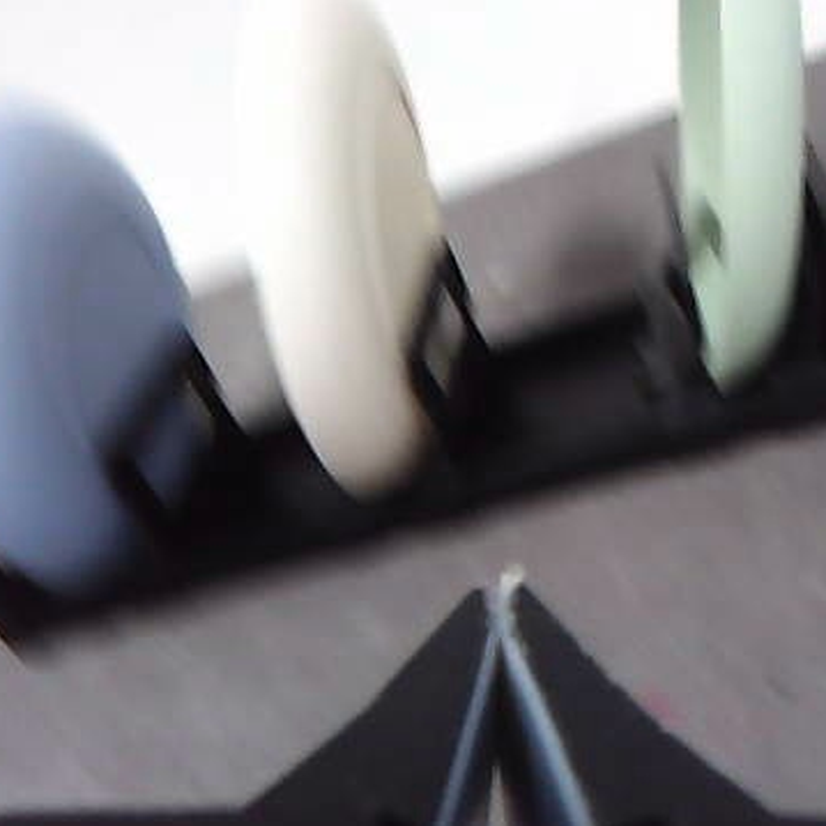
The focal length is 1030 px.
Question: Which way is the rack at 553,406, left or right of the gripper jaws?
Answer: right

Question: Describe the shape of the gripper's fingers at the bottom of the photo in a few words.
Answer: Tapering to a narrow tip

Question: Determine the axial distance between the fingertips and the rack at 553,406. Answer in m. Number only.
Answer: 0.324

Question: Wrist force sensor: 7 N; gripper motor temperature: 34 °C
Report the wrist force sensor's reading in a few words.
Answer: 7 N

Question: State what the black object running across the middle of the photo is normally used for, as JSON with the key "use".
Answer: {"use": "holding dishes upright"}

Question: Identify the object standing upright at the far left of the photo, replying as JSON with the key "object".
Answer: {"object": "blue plate"}

